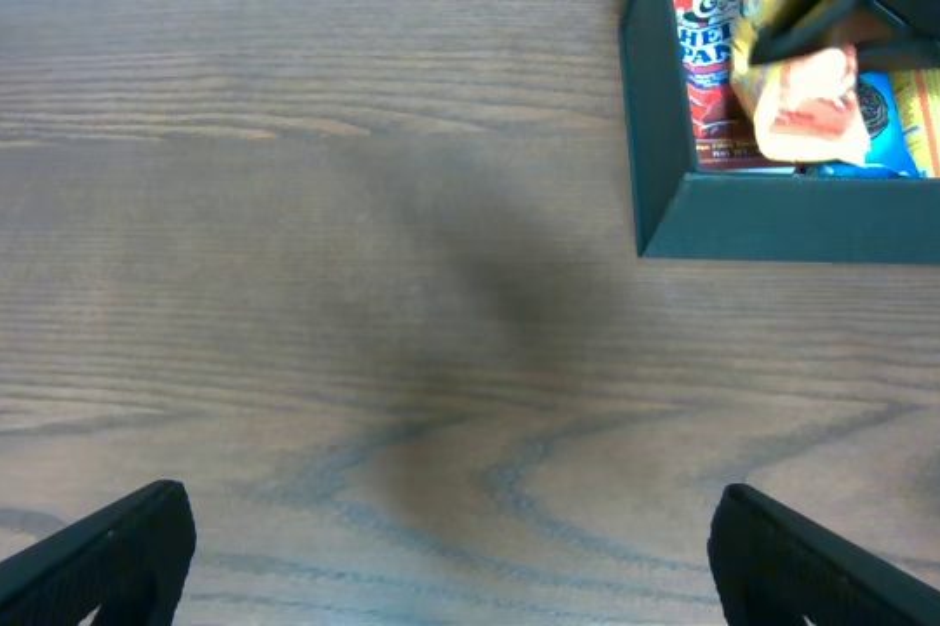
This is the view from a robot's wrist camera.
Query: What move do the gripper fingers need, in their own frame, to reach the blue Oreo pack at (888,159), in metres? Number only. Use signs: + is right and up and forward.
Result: [+0.204, +0.023, +0.193]
